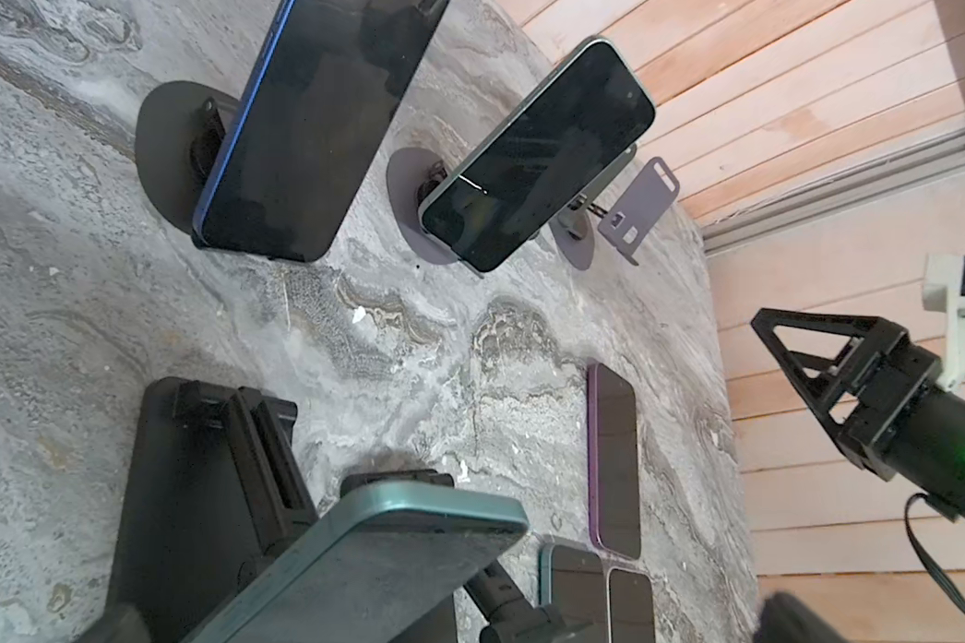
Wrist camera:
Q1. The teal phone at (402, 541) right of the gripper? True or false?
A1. False

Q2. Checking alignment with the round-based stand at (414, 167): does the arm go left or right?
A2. Left

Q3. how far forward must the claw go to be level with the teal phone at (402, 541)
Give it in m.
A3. 0.055 metres

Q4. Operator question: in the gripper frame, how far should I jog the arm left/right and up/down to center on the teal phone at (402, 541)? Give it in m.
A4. Left by 0.013 metres and down by 0.046 metres

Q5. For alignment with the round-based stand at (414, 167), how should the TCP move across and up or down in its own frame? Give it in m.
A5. Left by 0.026 metres and down by 0.045 metres

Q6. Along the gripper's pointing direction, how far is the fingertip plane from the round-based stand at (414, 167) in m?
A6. 0.353 metres

